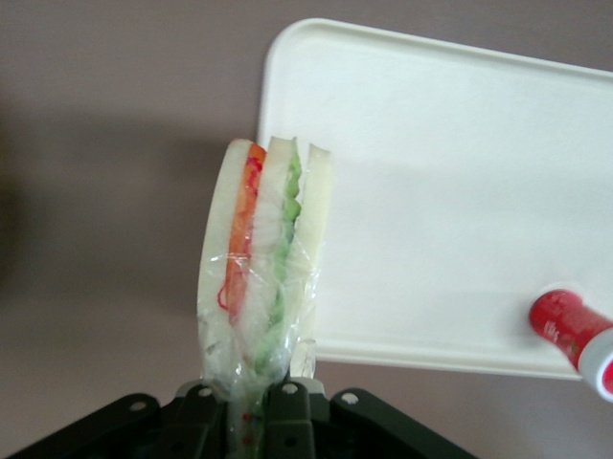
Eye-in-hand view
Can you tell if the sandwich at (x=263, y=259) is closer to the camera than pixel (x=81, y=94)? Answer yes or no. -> Yes
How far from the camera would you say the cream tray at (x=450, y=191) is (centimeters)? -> 30.2 centimeters
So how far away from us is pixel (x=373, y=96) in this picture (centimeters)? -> 27.5 centimeters
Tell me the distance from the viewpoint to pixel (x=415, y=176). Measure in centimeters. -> 29.6 centimeters
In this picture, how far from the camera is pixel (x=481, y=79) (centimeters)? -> 27.7 centimeters
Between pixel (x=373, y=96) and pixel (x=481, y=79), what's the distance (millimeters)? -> 83 millimeters
